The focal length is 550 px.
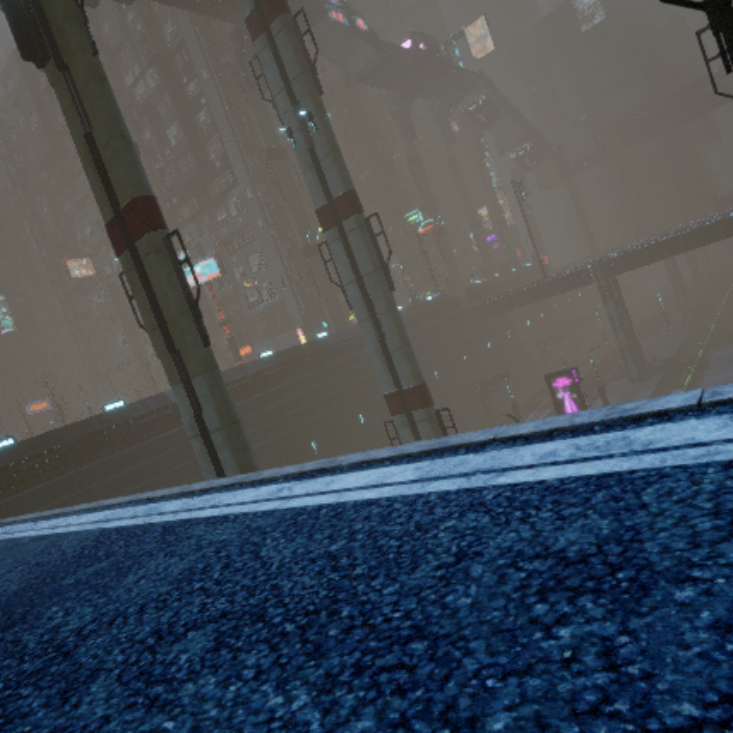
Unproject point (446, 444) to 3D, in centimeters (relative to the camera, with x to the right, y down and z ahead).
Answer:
(59, 60, 421)

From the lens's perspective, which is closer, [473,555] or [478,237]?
[473,555]

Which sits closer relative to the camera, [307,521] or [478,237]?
[307,521]

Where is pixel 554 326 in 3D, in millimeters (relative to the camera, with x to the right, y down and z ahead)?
(25163, -5356, 76606)

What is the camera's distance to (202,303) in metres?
61.2

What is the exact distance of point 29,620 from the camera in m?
3.53

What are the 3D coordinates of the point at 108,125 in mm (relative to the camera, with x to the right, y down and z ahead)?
(-7519, -6970, 15594)

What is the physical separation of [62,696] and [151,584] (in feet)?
3.64

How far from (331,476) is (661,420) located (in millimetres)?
2557

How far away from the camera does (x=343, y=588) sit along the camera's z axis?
241cm

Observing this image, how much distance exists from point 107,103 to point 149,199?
2965mm

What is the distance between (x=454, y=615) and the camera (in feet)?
6.26

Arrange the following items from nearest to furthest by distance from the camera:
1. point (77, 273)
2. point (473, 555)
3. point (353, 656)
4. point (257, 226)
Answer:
point (353, 656)
point (473, 555)
point (257, 226)
point (77, 273)

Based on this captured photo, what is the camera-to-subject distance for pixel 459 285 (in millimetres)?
68193

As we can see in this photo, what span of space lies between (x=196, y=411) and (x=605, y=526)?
51.4 feet

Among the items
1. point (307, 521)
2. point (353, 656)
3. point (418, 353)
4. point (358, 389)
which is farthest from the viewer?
point (418, 353)

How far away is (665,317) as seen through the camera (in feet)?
237

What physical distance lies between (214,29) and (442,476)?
206 feet

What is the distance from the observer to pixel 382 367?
994 inches

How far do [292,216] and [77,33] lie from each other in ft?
108

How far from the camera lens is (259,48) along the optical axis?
24.6m

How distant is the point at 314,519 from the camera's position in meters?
3.56

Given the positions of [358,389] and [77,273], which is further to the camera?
[77,273]
